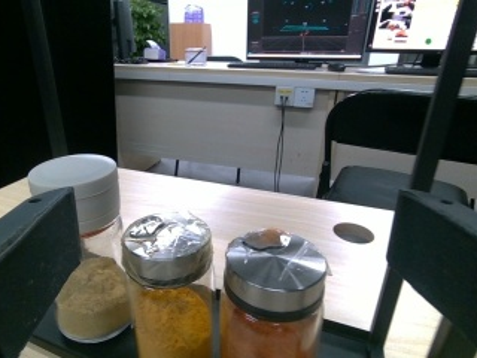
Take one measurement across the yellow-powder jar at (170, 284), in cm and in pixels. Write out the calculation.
Actual span ≈ 5.1 cm
Edges: (128, 284), (207, 284)
Span in pixels = 207 - 128 = 79 px
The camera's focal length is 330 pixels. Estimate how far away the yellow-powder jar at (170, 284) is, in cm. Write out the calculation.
Depth = focal length · actual span / span in pixels = 330 · 5.1 / 79 = 21.3 cm
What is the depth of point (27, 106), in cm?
123.9
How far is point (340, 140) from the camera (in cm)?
100.9
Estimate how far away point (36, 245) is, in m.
0.07
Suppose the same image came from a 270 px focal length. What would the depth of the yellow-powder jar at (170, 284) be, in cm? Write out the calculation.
Depth = focal length · actual span / span in pixels = 270 · 5.1 / 79 = 17.4 cm
